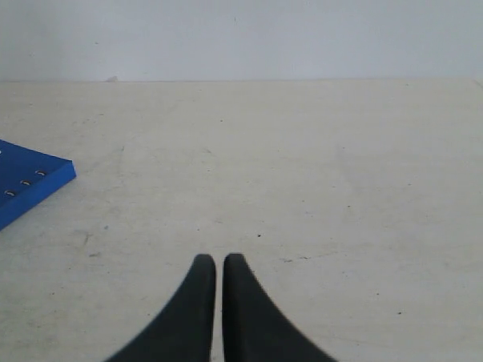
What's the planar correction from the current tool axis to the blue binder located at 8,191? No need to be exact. left 0.21 metres / down 0.08 metres
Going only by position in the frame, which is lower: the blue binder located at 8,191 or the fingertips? the fingertips
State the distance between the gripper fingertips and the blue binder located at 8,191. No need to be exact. 0.34 metres
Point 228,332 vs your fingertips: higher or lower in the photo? lower
